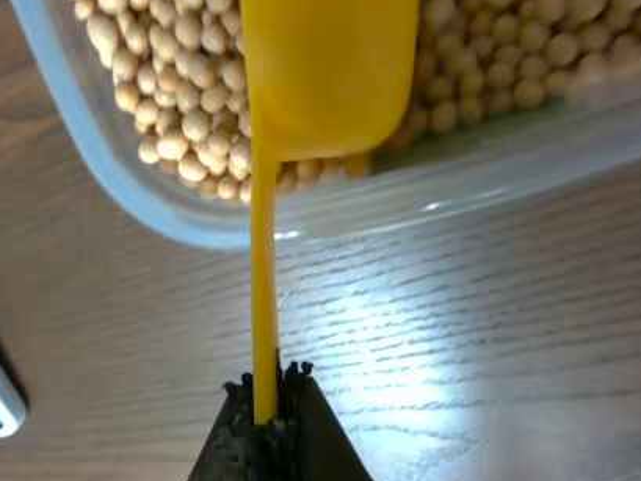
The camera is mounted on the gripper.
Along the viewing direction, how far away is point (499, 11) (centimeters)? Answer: 12.4cm
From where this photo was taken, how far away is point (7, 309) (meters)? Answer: 0.237m
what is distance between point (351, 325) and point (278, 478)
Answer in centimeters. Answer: 14.2cm
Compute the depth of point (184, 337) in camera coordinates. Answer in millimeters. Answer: 224mm
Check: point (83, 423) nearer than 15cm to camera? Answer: no
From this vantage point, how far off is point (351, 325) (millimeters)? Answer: 208mm
